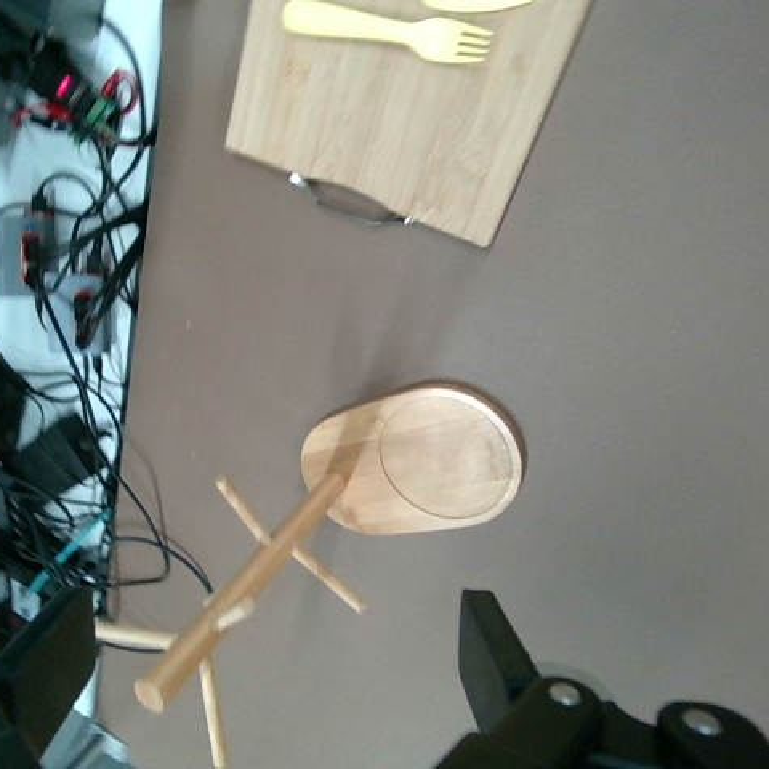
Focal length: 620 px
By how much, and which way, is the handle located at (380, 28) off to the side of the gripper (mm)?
right: 55 mm

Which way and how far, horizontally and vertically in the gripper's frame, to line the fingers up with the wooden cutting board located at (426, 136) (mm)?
right: 91 mm / up: 223 mm

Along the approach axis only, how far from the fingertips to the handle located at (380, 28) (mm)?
approximately 298 mm

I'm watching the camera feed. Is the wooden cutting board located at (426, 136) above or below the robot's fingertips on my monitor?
above

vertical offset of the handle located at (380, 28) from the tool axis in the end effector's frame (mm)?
up: 294 mm

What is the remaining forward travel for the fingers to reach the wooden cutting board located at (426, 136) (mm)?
approximately 311 mm

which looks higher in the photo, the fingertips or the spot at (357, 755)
the fingertips

